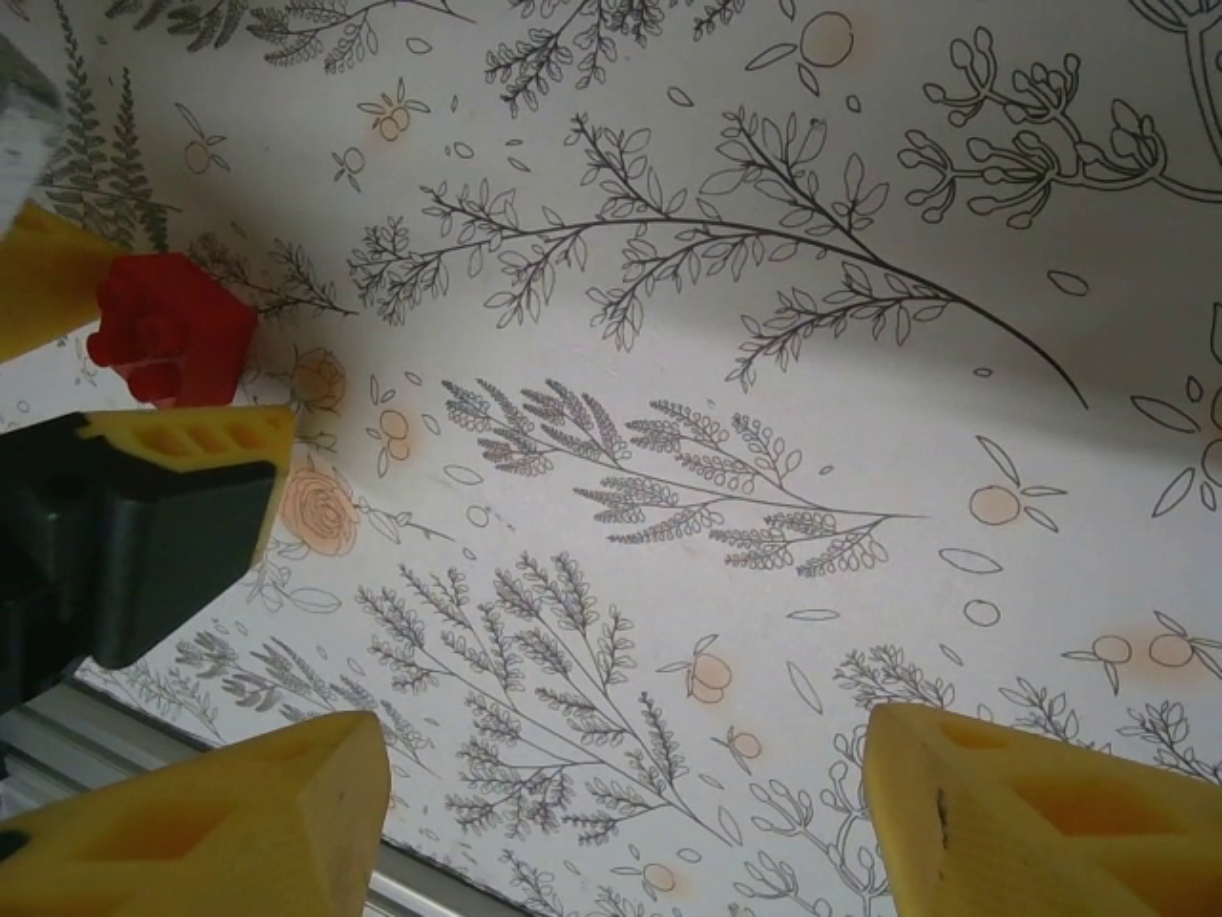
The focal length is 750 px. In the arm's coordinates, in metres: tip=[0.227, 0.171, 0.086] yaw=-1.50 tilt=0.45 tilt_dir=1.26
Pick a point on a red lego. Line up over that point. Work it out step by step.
Red lego: at (176, 333)
Where the gripper would land: (766, 533)
Error right in the picture ≈ -0.145 m
Error up in the picture ≈ 0.041 m
Picture right, in the arm's axes = (cos(yaw), sin(yaw)) = (cos(-1.50), sin(-1.50)) = (0.071, -0.997)
Picture up, in the arm's axes = (-sin(yaw), cos(yaw)) = (0.997, 0.071)
Move = error right · picture right + error up · picture up = -0.145 · (0.071, -0.997) + 0.041 · (0.997, 0.071) = (0.031, 0.147) m
Target = tip + move = (0.227, 0.171) + (0.031, 0.147) = (0.258, 0.318) m
Distance to move = √(0.031² + 0.147²) = 0.150 m
Lined up before the move (within 0.02 m)? 0.150 ≥ 0.02, so no
